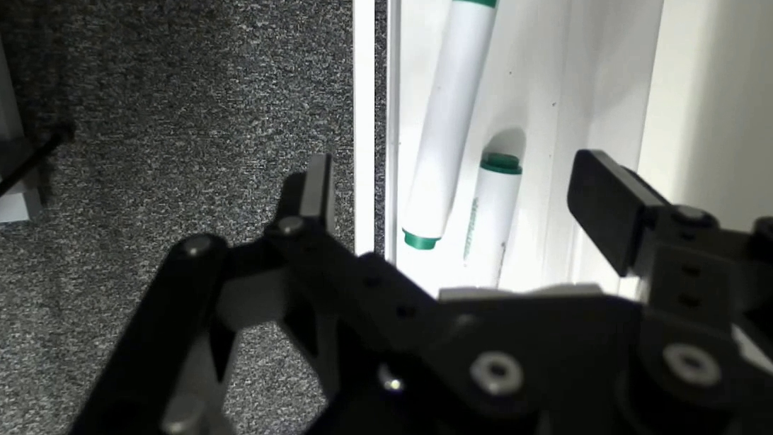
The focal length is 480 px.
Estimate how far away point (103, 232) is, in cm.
80.5
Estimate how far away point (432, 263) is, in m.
0.21
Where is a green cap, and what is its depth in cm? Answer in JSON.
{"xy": [502, 163], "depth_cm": 20.1}
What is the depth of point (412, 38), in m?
0.19
